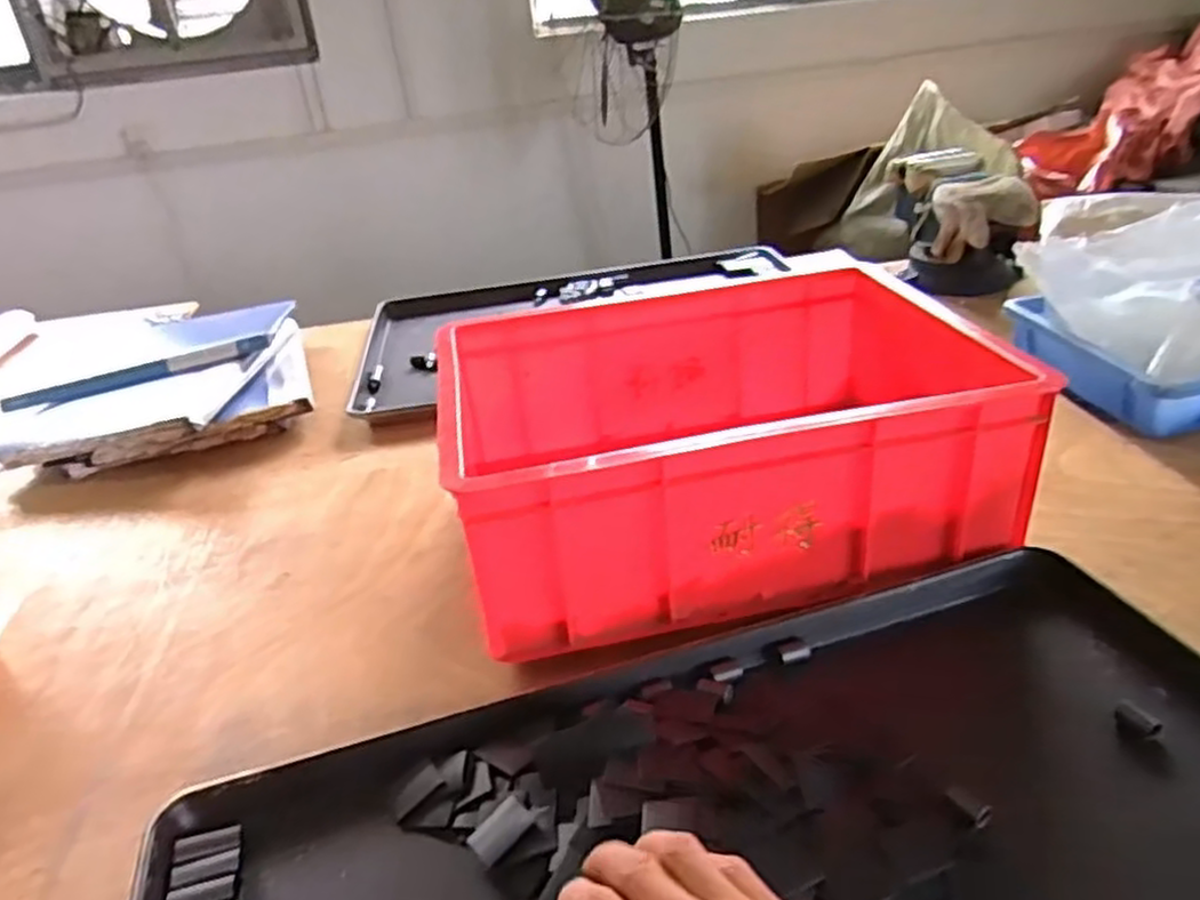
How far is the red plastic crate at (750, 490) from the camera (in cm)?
67.9
